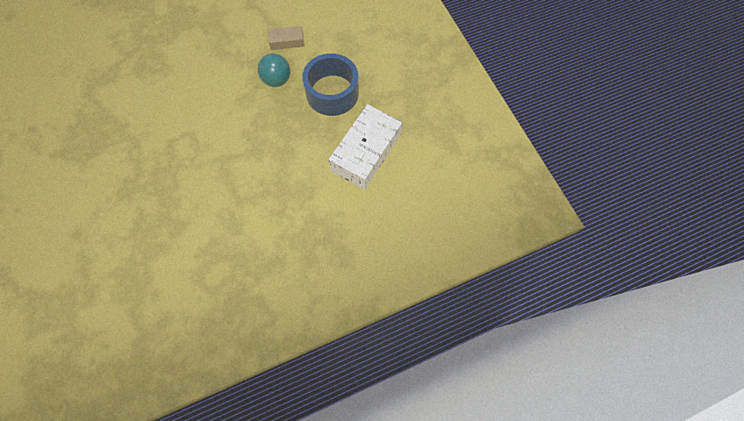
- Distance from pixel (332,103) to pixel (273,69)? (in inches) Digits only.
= 4.6
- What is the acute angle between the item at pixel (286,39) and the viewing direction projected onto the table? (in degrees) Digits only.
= 79
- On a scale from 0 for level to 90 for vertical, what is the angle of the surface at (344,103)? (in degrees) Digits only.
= 90
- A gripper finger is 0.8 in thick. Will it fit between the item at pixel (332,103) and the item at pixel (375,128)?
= Yes.
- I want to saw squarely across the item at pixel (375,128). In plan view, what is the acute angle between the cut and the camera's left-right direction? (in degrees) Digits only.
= 28
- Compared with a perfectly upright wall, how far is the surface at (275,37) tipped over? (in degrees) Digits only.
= 89
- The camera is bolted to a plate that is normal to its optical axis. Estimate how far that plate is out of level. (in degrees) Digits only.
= 20
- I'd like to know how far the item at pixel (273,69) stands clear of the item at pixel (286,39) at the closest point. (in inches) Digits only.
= 1.6
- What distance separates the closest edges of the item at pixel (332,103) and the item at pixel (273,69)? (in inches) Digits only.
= 1.1
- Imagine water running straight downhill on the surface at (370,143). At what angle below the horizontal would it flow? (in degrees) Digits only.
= 0
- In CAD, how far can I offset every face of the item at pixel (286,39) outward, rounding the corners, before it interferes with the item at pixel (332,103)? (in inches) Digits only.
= 2.7
